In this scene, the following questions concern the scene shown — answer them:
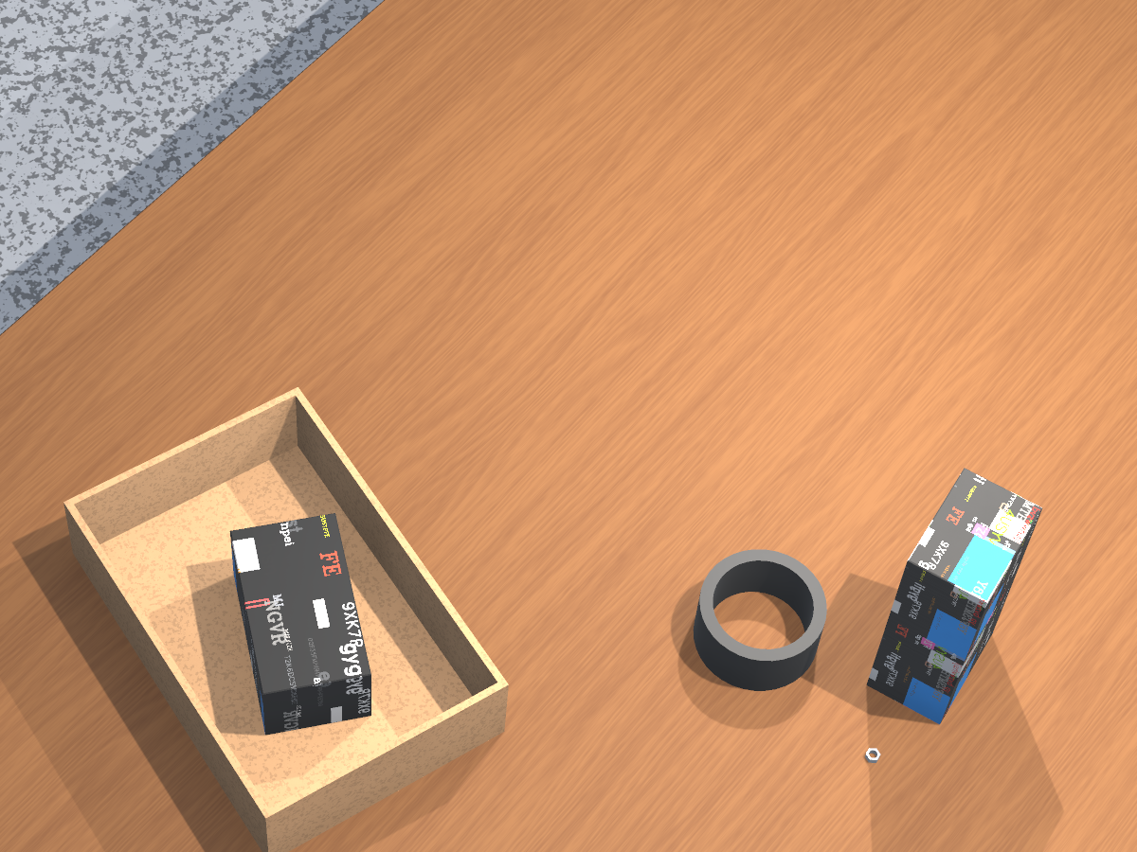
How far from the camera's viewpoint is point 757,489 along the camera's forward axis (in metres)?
2.147

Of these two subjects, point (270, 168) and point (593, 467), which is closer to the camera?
point (593, 467)

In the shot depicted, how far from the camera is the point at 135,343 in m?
2.187

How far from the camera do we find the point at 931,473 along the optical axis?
7.104 feet

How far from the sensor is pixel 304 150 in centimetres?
230.4

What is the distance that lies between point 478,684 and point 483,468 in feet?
0.690

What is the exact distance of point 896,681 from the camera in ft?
6.656

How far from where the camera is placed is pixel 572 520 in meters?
2.122

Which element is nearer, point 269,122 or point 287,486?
point 287,486

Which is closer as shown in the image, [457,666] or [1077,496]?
[457,666]

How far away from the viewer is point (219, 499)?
2.109 m

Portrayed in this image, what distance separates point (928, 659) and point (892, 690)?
0.070 m

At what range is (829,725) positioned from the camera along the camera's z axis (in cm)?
203.8

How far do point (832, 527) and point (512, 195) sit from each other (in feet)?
1.333

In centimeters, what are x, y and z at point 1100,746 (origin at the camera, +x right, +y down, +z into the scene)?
(39.9, 24.1, 204.2)

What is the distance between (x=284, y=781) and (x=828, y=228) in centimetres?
67.7

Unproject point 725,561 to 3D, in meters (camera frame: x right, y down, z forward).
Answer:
(0.118, 0.103, 2.054)
